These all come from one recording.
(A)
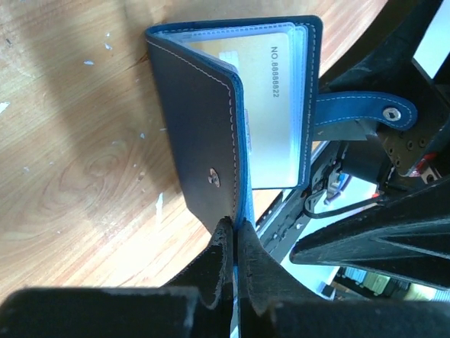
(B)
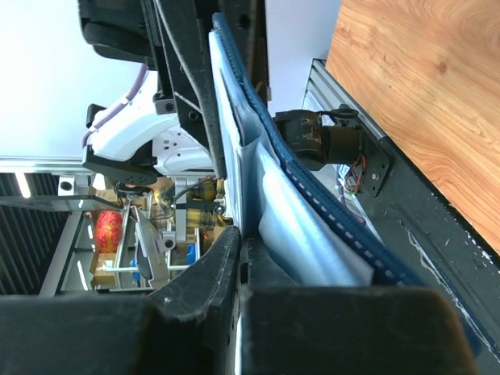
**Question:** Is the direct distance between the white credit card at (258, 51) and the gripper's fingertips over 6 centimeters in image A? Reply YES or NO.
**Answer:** YES

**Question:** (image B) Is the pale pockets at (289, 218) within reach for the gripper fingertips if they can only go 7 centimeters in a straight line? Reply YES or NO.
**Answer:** YES

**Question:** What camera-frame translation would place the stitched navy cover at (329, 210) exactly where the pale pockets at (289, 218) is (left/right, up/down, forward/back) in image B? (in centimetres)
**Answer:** Left: 1.0 centimeters / down: 0.3 centimeters / forward: 1.0 centimeters

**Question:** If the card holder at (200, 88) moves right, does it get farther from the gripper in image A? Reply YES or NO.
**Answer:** NO

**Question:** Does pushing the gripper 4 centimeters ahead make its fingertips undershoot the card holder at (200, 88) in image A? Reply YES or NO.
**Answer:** NO

